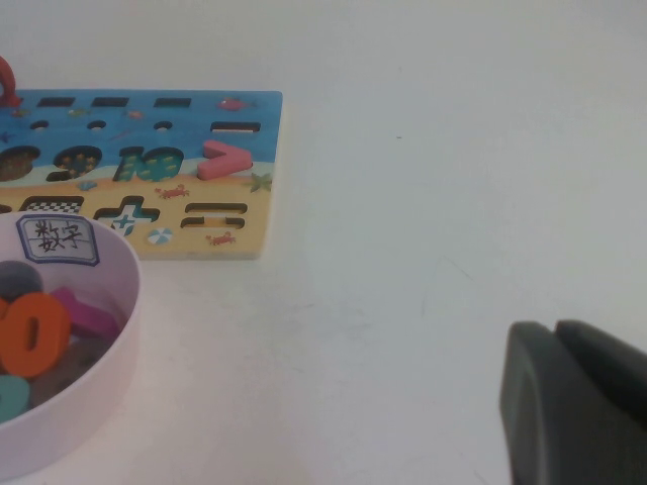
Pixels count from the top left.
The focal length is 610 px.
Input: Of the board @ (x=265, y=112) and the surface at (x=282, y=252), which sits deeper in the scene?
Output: Of the board @ (x=265, y=112) and the surface at (x=282, y=252), the one farther from the camera is the board @ (x=265, y=112).
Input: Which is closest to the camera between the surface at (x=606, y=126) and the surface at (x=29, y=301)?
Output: In this photo, of the surface at (x=606, y=126) and the surface at (x=29, y=301), the one closer to the camera is the surface at (x=29, y=301).
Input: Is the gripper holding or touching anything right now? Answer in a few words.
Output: Nothing, it's empty.
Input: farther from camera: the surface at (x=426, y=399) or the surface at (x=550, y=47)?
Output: Seen from the camera, of the surface at (x=426, y=399) and the surface at (x=550, y=47) the further one is the surface at (x=550, y=47).
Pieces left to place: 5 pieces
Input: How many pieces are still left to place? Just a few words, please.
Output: 5 pieces
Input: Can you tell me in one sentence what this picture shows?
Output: A pale tabletop holds a beach-themed puzzle board and a light pink container of colourful pieces labelled 数字, with part of a dark gripper at the lower right.
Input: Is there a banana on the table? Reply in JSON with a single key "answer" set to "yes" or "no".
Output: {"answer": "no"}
